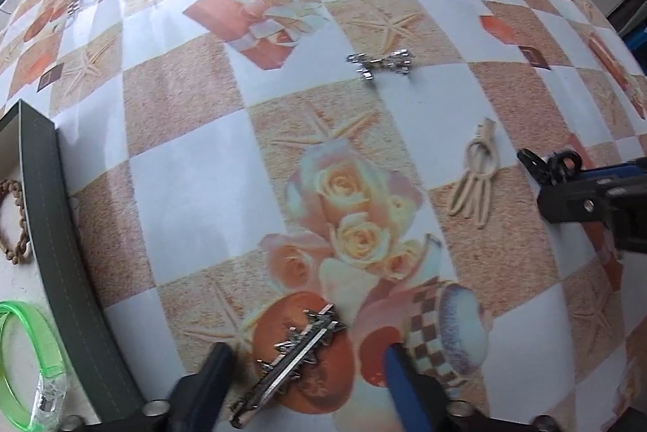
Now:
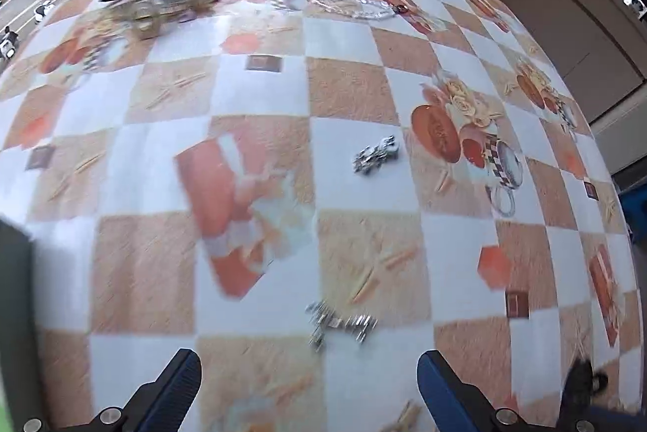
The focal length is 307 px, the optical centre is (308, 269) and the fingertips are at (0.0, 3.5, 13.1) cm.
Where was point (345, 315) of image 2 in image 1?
[383, 57]
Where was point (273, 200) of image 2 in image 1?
[283, 5]
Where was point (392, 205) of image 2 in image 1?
out of view
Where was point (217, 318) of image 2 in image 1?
[263, 88]
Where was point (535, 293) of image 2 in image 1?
[547, 53]
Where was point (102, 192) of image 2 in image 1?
[121, 57]
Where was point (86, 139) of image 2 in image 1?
[91, 44]
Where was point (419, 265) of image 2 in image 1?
[430, 24]
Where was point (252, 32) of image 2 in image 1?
out of view
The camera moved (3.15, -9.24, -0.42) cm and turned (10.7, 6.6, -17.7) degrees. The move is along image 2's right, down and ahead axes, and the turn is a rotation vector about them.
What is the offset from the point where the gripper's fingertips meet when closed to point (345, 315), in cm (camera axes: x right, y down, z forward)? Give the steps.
In image 1: (383, 57)
Lens distortion: too large to triangulate
Depth ~ 15.6 cm
Right of the camera = (x - centre x) * depth / focal length = (345 - 308) * 15.6 / 307 = 1.9 cm
Down from the camera = (y - centre y) * depth / focal length = (315 - 269) * 15.6 / 307 = 2.3 cm
Offset = (right, down, depth) - fingertips = (1.9, 2.3, 15.6) - (0.0, 3.5, 13.1) = (1.9, -1.2, 2.5) cm
Between the fingers? no
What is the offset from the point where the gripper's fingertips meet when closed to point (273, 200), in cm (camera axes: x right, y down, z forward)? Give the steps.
In image 1: (283, 5)
Lens distortion: too large to triangulate
Depth ~ 16.3 cm
Right of the camera = (x - centre x) * depth / focal length = (273 - 308) * 16.3 / 307 = -1.9 cm
Down from the camera = (y - centre y) * depth / focal length = (200 - 269) * 16.3 / 307 = -3.7 cm
Offset = (right, down, depth) - fingertips = (-1.9, -3.7, 16.3) - (0.0, 3.5, 13.1) = (-1.9, -7.2, 3.2) cm
Between the fingers? no
